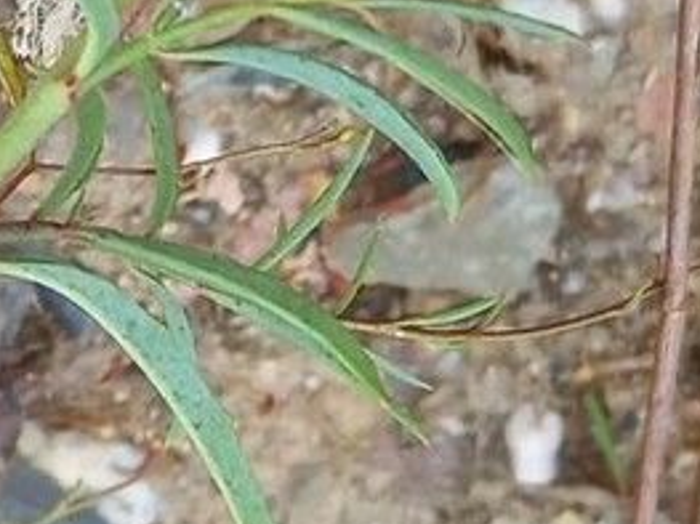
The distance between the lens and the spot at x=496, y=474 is 41 cm.
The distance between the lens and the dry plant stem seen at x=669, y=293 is 38 cm.
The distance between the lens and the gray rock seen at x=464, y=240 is 40 cm.
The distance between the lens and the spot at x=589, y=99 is 40 cm.
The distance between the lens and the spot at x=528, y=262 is 40 cm.
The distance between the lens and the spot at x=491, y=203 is 40 cm.
